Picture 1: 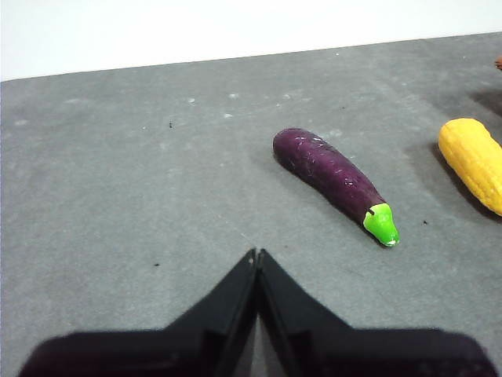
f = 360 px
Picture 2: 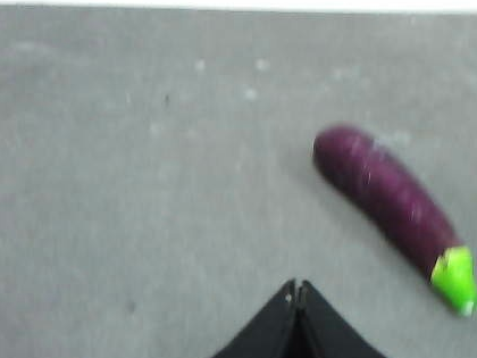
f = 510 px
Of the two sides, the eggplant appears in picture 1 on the right.
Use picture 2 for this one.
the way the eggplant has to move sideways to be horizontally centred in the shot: left.
